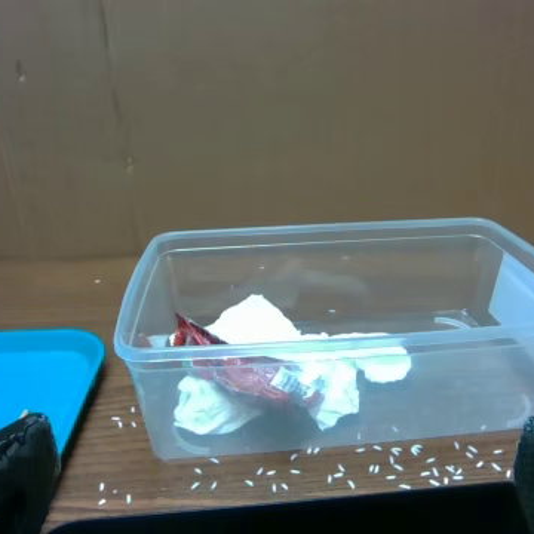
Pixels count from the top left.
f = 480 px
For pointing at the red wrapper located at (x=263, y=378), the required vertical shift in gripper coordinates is down.
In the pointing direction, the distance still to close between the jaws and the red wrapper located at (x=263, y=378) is 0.168 m.
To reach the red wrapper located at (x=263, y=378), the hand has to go left.
